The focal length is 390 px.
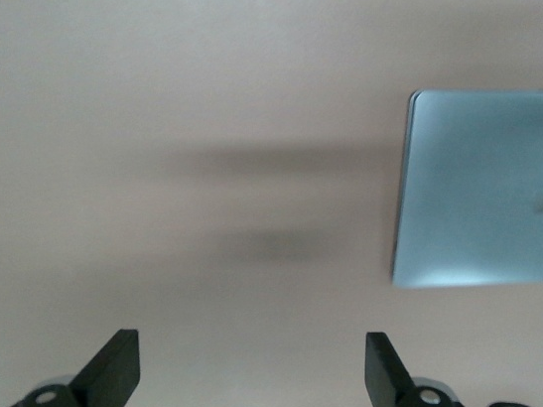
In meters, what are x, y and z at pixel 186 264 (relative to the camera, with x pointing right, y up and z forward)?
(-0.089, -0.063, 0.403)

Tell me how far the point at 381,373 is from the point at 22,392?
474 millimetres

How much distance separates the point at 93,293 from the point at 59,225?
0.080m

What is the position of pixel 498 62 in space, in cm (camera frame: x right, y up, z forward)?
(21.7, 13.5, 35.7)

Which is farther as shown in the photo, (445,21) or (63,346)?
(63,346)

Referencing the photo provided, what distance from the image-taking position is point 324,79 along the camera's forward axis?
0.351 metres

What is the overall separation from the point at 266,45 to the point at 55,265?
30.1 cm

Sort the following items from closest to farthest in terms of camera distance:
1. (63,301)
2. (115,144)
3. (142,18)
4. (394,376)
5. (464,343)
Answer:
(394,376), (142,18), (115,144), (63,301), (464,343)

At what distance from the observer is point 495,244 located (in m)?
0.415

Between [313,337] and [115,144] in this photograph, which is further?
[313,337]

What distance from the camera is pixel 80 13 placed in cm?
31.9

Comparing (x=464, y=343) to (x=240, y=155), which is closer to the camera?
(x=240, y=155)

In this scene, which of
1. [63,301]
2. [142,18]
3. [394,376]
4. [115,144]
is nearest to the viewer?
[394,376]

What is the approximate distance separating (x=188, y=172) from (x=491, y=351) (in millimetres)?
423

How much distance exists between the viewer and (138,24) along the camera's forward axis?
325mm

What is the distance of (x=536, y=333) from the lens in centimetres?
46.6

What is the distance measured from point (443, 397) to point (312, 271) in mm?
314

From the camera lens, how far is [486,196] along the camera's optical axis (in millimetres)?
395

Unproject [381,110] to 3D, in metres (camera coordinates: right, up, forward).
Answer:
(0.106, 0.089, 0.365)

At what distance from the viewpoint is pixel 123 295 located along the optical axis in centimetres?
40.9

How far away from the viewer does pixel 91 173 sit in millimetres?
364

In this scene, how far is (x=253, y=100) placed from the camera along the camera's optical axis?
1.159ft

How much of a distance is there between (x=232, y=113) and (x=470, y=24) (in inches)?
9.20
